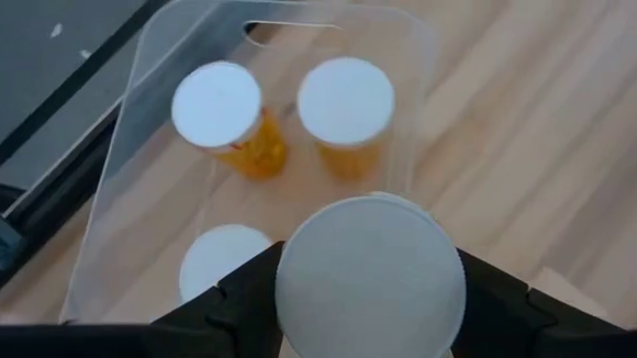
Between the white cap at pixel (345, 94) and the pale amber medicine bottle at pixel (225, 122), which would max() with key set to pixel x return, the white cap at pixel (345, 94) or the pale amber medicine bottle at pixel (225, 122)?
Answer:
The white cap.
From the camera's view, the space between the white cap at pixel (345, 94) and the pale amber medicine bottle at pixel (225, 122) lies on which side of the pale amber medicine bottle at pixel (225, 122), right or left?
Answer:
Right.
